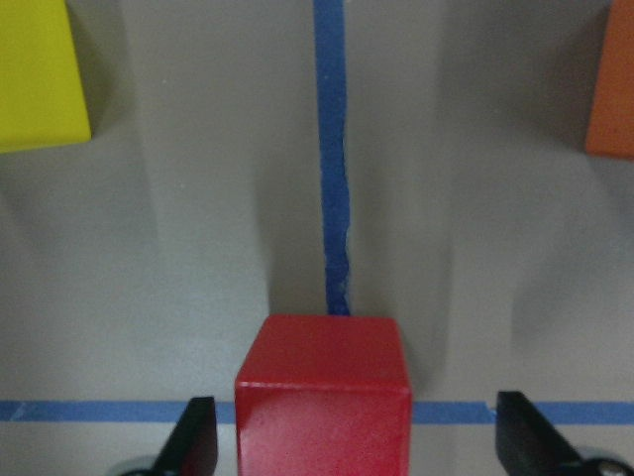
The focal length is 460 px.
- Does the end effector need a leftward or rightward shift to align with the yellow block? Answer in JSON.
- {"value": "left"}
- In the wrist image, what vertical offset does the yellow block have from the end effector's pointing axis? I need it in millimetres. Answer in JSON. Positive means up.
- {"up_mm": 100}
